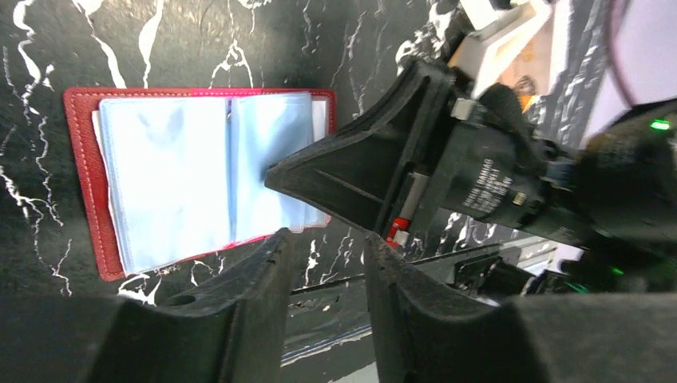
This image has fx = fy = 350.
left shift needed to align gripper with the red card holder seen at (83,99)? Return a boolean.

True

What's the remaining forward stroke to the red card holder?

The red card holder: 56 millimeters.

